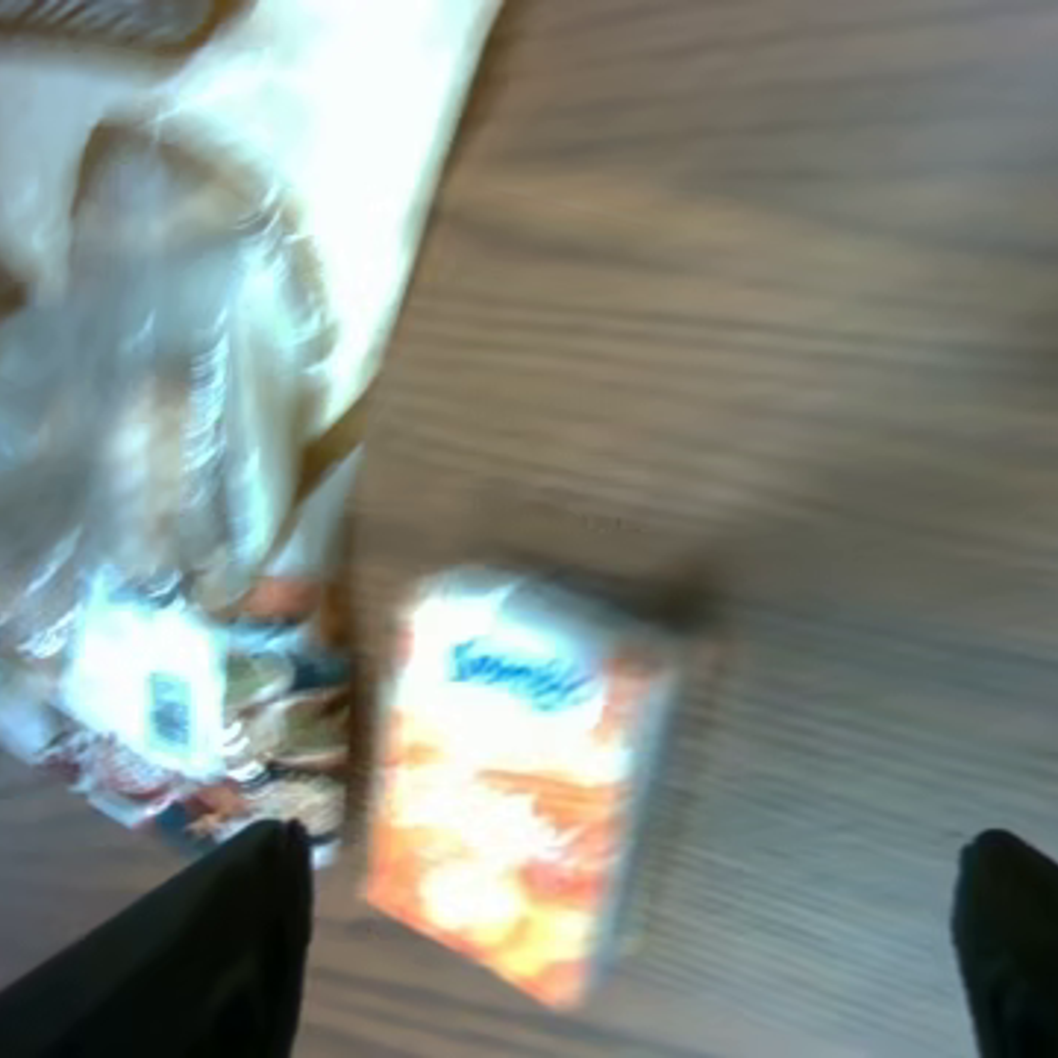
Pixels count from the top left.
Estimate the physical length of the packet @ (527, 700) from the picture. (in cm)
7.7 cm
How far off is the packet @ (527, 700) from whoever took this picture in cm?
17.0 cm
